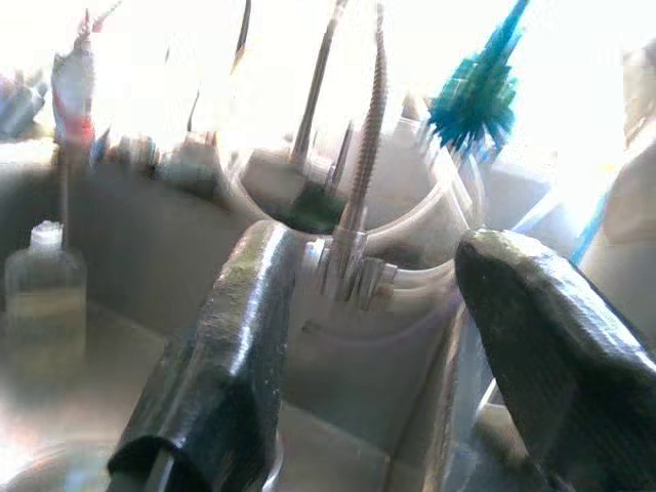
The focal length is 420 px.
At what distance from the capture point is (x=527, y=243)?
0.08m

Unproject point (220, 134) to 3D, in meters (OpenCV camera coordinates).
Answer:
(-0.122, -0.120, 0.466)

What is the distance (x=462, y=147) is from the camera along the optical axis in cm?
27.2

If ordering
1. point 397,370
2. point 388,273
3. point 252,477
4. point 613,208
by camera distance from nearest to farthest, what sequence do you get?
point 252,477 < point 613,208 < point 388,273 < point 397,370

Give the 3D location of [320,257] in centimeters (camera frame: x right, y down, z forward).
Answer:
(-0.6, 1.2, 28.6)

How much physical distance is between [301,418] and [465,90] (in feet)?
1.25

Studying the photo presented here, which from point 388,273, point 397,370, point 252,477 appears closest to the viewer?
point 252,477

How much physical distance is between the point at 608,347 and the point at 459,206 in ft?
1.11

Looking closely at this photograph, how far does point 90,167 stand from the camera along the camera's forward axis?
1.680 ft

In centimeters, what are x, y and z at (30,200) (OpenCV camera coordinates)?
(-35.6, -4.8, 48.9)

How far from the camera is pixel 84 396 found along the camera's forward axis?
47.7 cm

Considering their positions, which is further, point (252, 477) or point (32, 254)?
point (32, 254)

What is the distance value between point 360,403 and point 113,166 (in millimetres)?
405

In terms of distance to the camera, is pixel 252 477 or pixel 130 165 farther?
pixel 130 165

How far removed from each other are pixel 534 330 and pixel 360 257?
0.21 meters

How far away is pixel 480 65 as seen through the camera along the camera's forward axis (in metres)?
0.27

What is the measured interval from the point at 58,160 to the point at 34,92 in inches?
4.91

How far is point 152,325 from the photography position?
0.54 m

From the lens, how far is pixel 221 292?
6.6 cm

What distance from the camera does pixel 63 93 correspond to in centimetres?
48.8

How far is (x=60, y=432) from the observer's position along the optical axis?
1.409 feet

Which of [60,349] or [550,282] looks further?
[60,349]

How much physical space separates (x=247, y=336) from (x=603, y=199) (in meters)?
0.30
